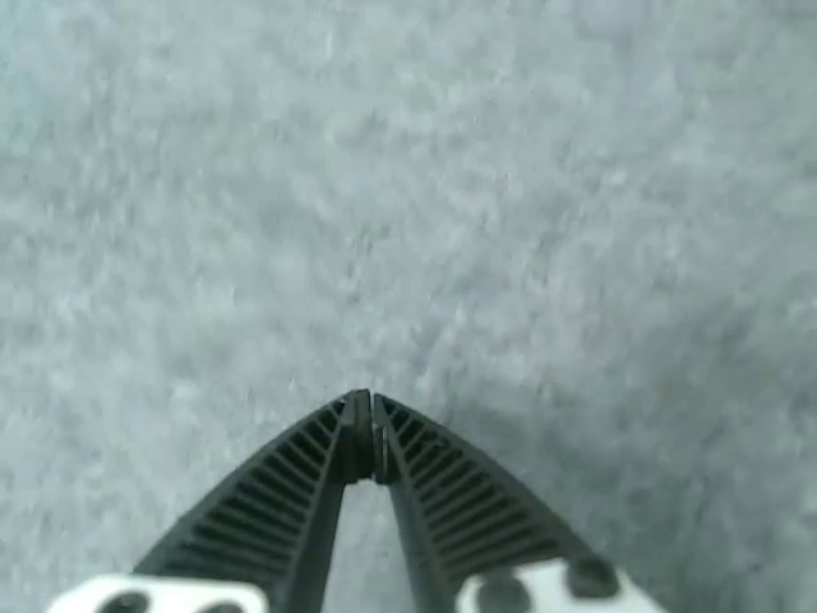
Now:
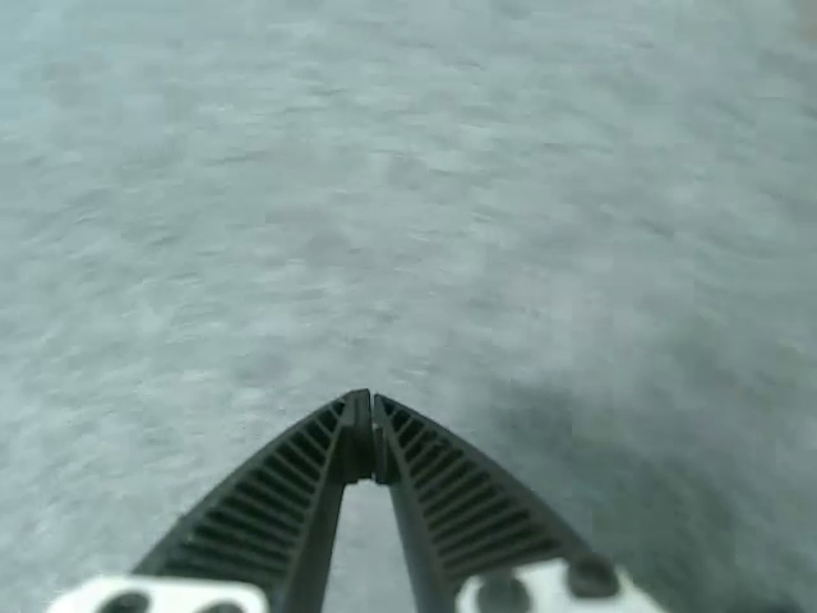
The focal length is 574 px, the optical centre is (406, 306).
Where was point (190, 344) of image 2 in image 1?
[103, 334]
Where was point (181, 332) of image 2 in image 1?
[93, 321]
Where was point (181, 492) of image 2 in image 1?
[85, 514]
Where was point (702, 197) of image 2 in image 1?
[706, 159]
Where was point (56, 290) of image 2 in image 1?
out of view
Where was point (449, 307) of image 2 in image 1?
[415, 286]
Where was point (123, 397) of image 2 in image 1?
[19, 399]
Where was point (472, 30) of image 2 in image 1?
out of view
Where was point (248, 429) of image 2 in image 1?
[169, 436]
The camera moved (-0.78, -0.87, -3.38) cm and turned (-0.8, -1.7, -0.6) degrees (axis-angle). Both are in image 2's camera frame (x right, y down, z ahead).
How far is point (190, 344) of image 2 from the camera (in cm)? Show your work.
Same point in image 1: (103, 334)
Lens distortion: small
Corrected for the turn = (103, 334) rotated by (0.8, 1.7, 0.6) degrees = (124, 323)
Parallax in x = 124 - 190 = -66 px
Pixels from centre = 124 - 406 = -282 px
Depth = (focal length * move right - pixels from centre * move ahead) / parallax = (574 * (-0.78) - (-282) * (-3.38)) / (-66) = (-447.72 - 953.16) / (-66) = -1400.88 / (-66) = 21.2 cm
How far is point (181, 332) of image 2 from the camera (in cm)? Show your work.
Same point in image 1: (93, 321)
Lens distortion: small
Corrected for the turn = (93, 321) rotated by (0.8, 1.7, 0.6) degrees = (115, 310)
Parallax in x = 115 - 181 = -66 px
Pixels from centre = 115 - 406 = -291 px
Depth = (focal length * move right - pixels from centre * move ahead) / parallax = (574 * (-0.78) - (-291) * (-3.38)) / (-66) = (-447.72 - 983.58) / (-66) = -1431.3 / (-66) = 21.7 cm
